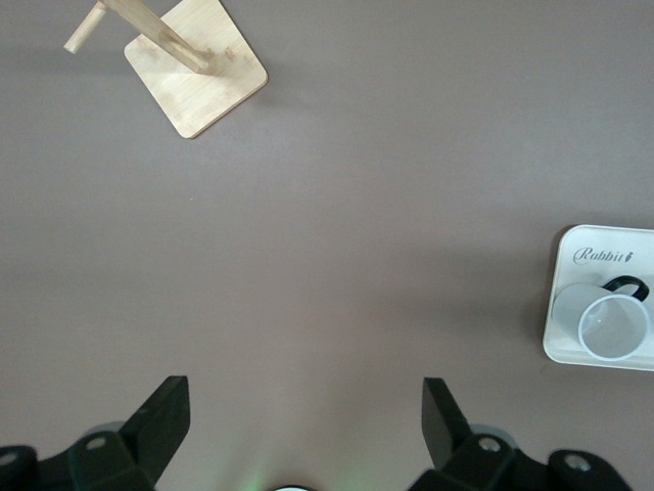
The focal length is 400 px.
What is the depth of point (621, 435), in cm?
64.9
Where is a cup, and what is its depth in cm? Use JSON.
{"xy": [607, 321], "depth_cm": 59.1}
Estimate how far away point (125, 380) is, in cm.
67.5
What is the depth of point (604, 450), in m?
0.654
